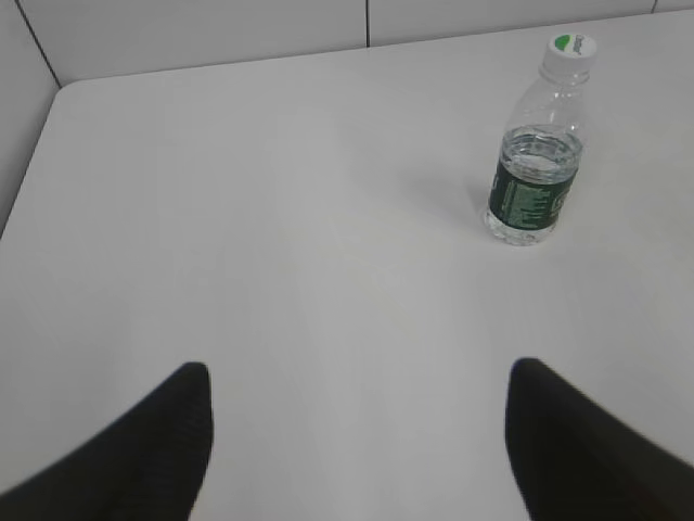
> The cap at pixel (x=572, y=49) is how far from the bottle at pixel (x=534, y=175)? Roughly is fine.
4 inches
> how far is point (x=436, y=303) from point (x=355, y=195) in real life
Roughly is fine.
6 inches
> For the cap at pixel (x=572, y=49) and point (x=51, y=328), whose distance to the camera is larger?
point (x=51, y=328)
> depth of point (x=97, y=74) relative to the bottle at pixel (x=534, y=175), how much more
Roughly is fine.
12 inches
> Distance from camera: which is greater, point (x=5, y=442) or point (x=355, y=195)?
point (x=355, y=195)
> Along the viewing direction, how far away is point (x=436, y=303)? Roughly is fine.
17 inches
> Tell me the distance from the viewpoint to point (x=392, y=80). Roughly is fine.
26 inches
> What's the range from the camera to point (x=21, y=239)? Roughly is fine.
20 inches
